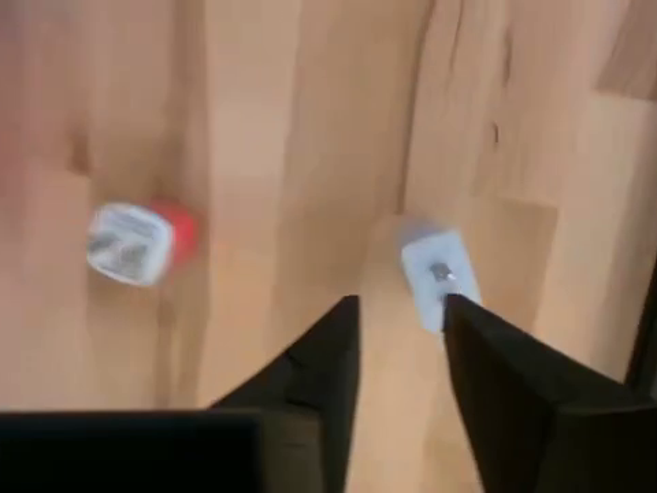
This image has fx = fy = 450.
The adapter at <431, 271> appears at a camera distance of 16.7 centimetres.
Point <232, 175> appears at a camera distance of 21.2 centimetres.
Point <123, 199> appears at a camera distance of 21.7 centimetres.
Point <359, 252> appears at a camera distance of 21.6 centimetres.
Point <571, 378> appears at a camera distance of 6.3 centimetres.
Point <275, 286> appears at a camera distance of 22.1 centimetres.
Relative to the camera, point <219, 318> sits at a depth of 22.6 centimetres.
